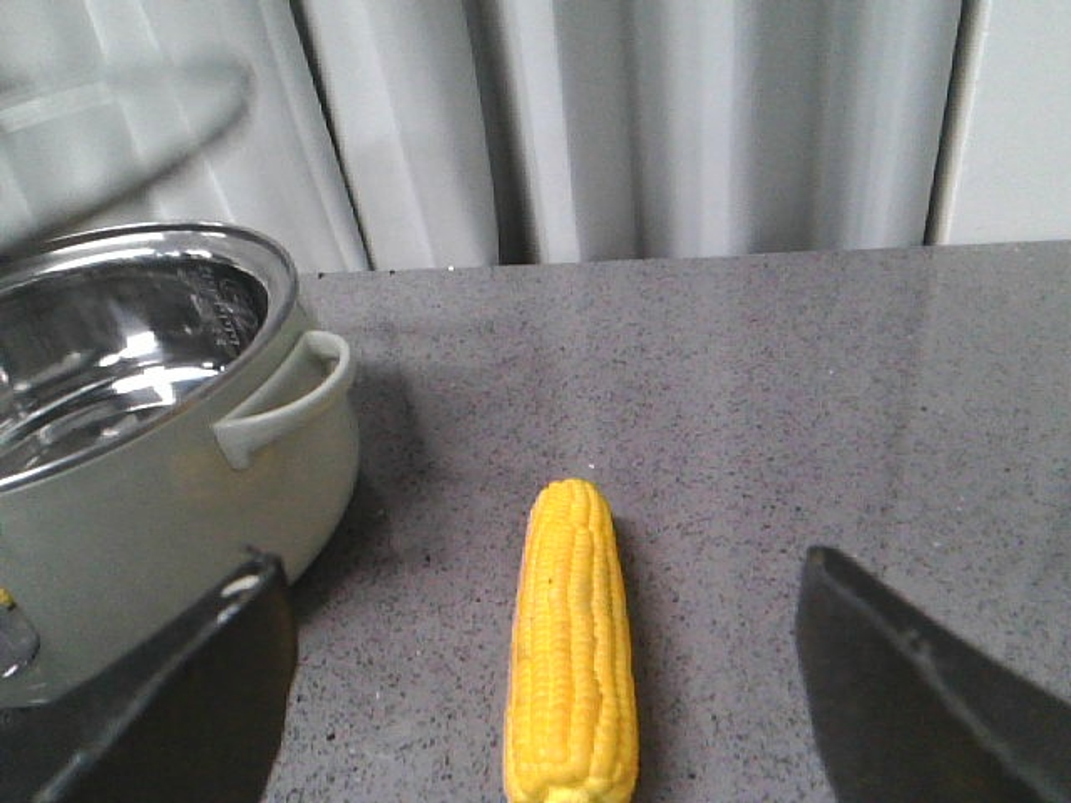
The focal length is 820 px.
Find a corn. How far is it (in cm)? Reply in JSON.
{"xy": [571, 710], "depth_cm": 28.9}
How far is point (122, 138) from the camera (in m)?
0.67
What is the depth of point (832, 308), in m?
0.57
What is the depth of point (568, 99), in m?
0.59
